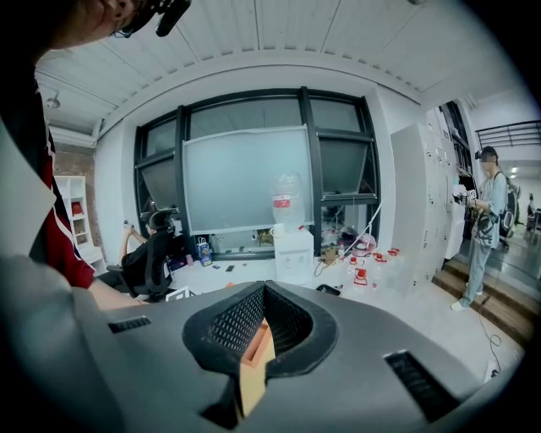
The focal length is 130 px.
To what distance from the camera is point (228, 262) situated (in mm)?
1482

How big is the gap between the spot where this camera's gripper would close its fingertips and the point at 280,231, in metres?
0.825

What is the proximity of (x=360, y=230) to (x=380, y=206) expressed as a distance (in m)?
0.524

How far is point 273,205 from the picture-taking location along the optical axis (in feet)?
3.291

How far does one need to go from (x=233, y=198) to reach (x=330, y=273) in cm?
134.5

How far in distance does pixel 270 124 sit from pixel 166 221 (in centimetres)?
166.7

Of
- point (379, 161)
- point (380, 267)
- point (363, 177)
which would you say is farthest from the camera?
point (363, 177)

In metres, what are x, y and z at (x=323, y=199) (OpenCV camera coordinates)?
(0.630, -0.213, 1.403)

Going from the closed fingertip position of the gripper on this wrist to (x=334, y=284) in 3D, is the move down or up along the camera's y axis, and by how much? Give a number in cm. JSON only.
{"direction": "down", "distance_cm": 55.6}

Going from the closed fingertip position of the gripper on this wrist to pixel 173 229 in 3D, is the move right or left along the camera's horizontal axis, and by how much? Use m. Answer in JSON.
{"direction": "left", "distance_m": 1.043}

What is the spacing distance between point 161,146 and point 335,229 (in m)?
3.013

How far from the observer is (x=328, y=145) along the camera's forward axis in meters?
1.380

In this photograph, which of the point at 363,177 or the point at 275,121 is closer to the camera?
the point at 275,121

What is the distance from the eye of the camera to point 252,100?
1317 millimetres

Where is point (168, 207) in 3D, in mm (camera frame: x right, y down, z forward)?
(-1513, -152, 1648)

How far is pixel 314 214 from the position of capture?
4.639ft

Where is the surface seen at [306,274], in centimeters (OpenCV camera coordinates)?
(31.1, 46.9, 98.5)

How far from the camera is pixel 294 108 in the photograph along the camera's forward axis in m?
1.369

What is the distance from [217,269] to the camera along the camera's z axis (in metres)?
1.360

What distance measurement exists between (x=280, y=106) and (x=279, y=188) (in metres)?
1.316

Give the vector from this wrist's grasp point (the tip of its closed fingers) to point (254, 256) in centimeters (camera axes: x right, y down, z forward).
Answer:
(-16.8, 44.0, 146.5)

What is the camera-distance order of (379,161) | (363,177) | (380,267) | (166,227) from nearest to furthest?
(380,267) < (166,227) < (379,161) < (363,177)

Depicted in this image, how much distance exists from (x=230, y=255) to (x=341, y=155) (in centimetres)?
194.5

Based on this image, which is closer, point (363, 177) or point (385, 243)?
point (385, 243)

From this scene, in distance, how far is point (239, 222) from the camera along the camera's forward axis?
60.83 inches

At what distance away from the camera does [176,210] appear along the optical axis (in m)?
1.470

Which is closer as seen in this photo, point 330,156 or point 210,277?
point 210,277
